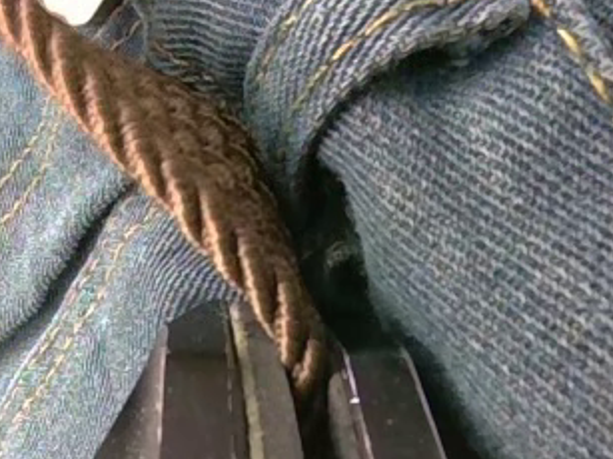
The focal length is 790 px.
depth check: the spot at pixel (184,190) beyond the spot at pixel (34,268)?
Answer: no
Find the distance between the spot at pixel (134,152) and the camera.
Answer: approx. 80 mm
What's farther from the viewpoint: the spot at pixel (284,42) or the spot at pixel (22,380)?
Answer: the spot at pixel (22,380)
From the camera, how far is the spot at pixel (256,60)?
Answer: approx. 92 mm
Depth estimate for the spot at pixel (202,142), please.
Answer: approx. 84 mm
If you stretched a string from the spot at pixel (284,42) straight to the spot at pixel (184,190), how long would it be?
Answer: approx. 22 mm
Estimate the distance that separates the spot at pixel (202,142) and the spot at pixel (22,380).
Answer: approx. 63 mm
